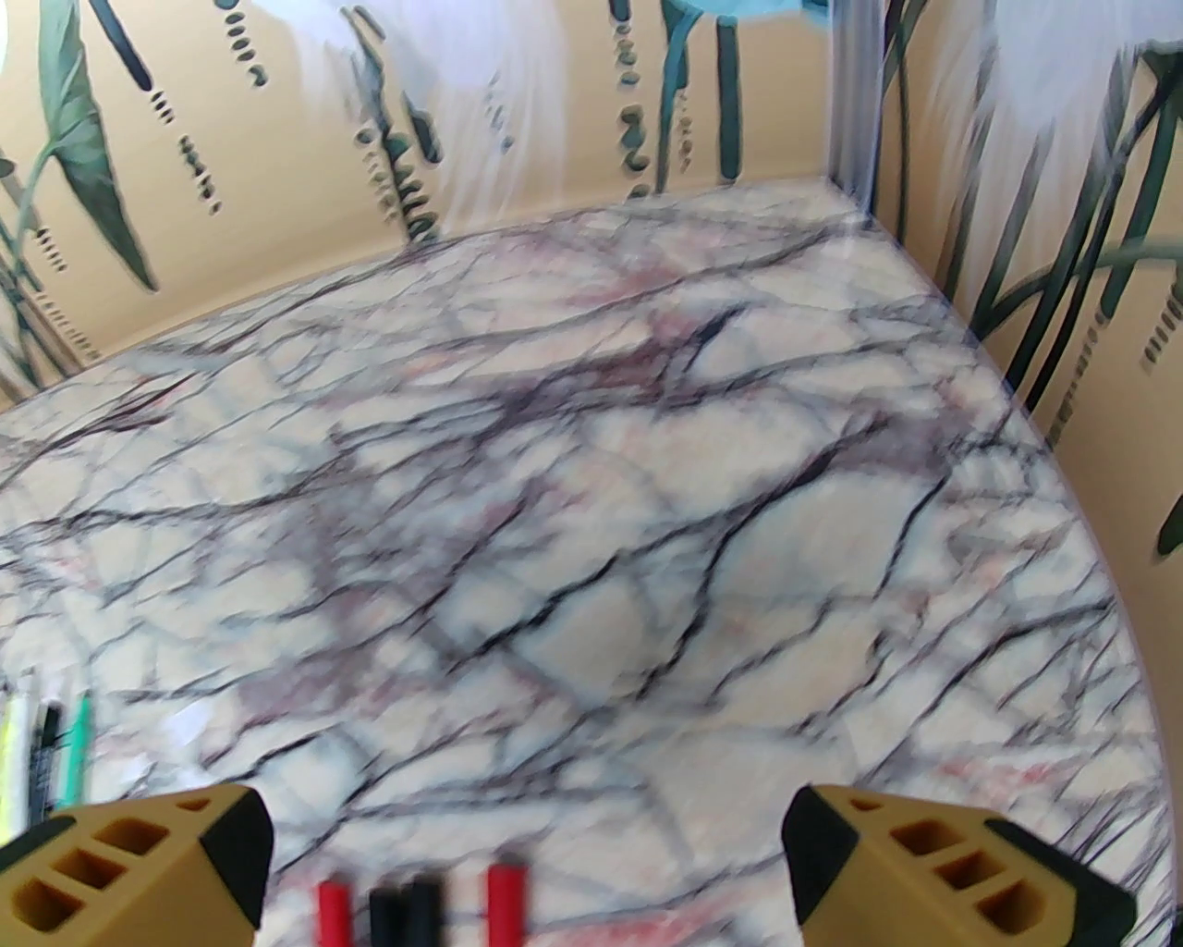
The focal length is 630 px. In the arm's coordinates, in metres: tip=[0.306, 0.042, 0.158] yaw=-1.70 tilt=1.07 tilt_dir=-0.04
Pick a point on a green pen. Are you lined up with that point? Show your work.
Green pen: pixel (79, 731)
Going straight down, the gripper lands at: (611, 821)
Gap right in the picture ≈ -0.307 m
Gap up in the picture ≈ 0.019 m
Picture right, in the arm's axes = (cos(yaw), sin(yaw)) = (cos(-1.70), sin(-1.70)) = (-0.129, -0.992)
Picture up, in the arm's axes = (-sin(yaw), cos(yaw)) = (0.992, -0.129)
Move = gap right × picture right + gap up × picture up = -0.307 × (-0.129, -0.992) + 0.019 × (0.992, -0.129) = (0.058, 0.302) m
New position = tip + move = (0.306, 0.042) + (0.058, 0.302) = (0.364, 0.344) m
Distance to move = √(0.058² + 0.302²) = 0.308 m
Lined up (within 0.02 m)? 0.308 ≥ 0.02, so no
